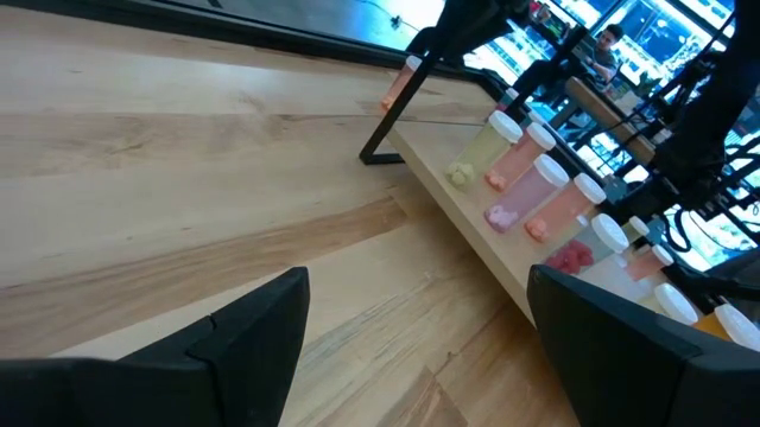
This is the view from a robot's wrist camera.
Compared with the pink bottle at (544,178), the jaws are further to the left in the image.
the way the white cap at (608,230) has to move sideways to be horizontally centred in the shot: left.
